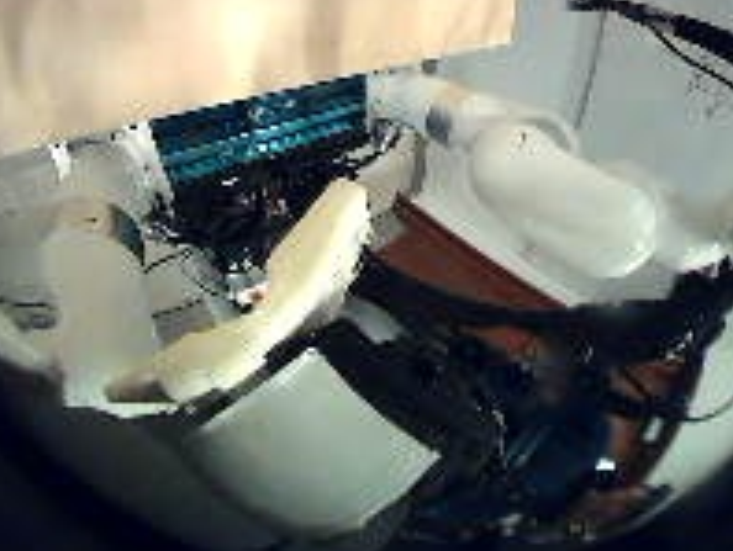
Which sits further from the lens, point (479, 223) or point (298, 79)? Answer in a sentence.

Between point (479, 223) and point (298, 79), the one that lies farther from the camera is point (479, 223).

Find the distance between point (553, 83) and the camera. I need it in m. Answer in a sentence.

The estimated depth of point (553, 83) from the camera is 0.789 m.

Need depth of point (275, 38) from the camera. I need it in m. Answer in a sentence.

From the lens, point (275, 38) is about 0.220 m away.

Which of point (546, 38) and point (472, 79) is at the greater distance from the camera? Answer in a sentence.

In terms of distance to the camera, between point (546, 38) and point (472, 79) the larger belongs to point (472, 79).

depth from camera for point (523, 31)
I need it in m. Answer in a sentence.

The range from the camera to point (523, 31) is 0.700 m.

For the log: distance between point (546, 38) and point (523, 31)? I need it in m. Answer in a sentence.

Going straight from point (546, 38) to point (523, 31) covers 0.102 m.

